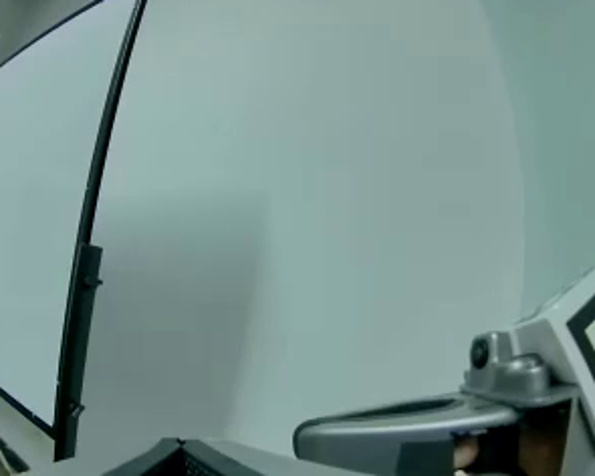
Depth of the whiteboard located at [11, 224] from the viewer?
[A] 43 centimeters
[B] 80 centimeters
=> [A] 43 centimeters
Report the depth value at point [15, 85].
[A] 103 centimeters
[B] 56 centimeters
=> [B] 56 centimeters
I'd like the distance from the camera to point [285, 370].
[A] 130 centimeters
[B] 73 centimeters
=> [B] 73 centimeters
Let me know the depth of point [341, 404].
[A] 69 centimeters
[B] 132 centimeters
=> [A] 69 centimeters
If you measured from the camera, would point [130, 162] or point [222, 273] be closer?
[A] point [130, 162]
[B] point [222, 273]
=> [B] point [222, 273]
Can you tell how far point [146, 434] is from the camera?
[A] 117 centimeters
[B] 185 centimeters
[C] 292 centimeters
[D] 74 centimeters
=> [D] 74 centimeters
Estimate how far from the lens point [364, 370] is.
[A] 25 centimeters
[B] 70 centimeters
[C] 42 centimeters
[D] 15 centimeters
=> [B] 70 centimeters
